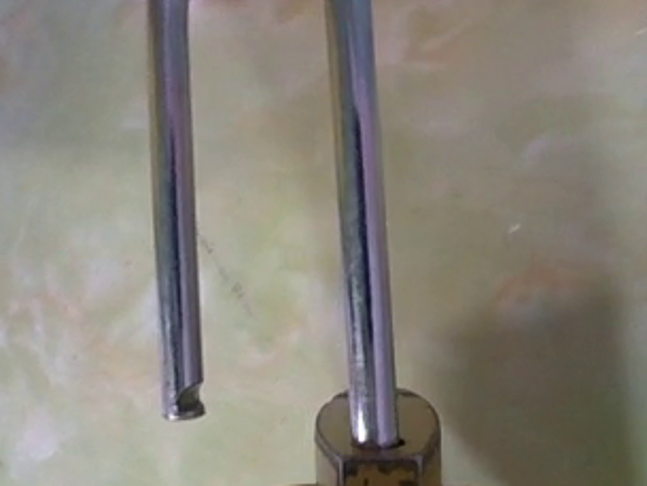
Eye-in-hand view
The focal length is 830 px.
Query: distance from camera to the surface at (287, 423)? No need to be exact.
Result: Roughly 13 centimetres from the viewpoint.
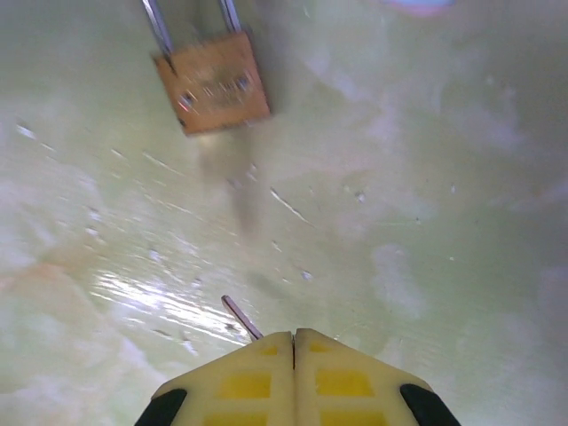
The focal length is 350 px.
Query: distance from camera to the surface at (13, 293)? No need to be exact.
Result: Roughly 13 centimetres from the viewpoint.
